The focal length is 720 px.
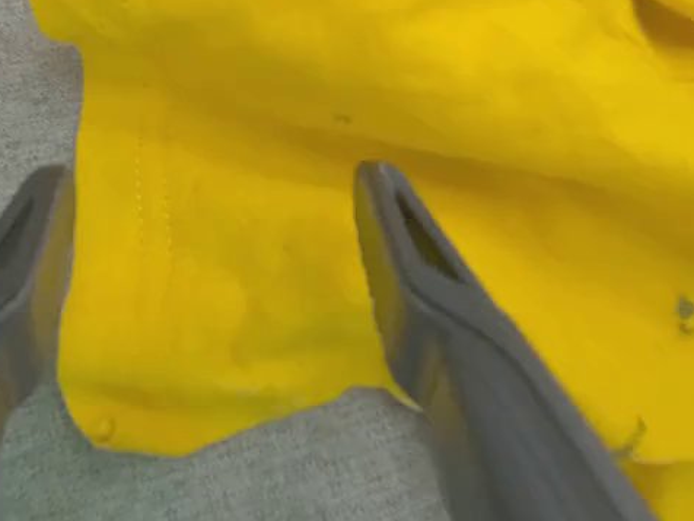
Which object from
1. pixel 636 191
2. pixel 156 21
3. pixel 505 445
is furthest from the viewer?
pixel 636 191

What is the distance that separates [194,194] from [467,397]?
68 millimetres

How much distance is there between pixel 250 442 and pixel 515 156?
6.5 centimetres

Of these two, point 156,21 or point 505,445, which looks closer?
point 505,445

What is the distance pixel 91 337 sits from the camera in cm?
11.6

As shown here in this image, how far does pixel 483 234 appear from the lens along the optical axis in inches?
5.61

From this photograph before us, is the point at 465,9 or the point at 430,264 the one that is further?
the point at 465,9

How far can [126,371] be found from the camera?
11.8cm

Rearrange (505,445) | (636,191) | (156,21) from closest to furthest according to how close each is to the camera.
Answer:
(505,445) < (156,21) < (636,191)

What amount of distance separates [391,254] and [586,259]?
6.8 centimetres

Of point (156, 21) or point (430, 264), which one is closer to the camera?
point (430, 264)

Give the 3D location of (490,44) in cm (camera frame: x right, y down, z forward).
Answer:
(2.3, -3.5, 11.9)

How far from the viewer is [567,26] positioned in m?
0.126

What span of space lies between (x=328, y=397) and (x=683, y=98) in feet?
0.267

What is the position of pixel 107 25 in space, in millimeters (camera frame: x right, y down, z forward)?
(-41, -40, 114)

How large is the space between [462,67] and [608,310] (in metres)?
0.058

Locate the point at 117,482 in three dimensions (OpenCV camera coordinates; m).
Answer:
(-0.037, 0.036, 0.117)

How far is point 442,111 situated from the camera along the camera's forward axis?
118 millimetres

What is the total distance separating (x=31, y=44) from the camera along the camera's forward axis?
129 mm

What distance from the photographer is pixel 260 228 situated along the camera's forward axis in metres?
0.129

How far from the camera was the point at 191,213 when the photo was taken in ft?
0.416

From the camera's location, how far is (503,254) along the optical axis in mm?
143

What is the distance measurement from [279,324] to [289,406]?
0.047 feet
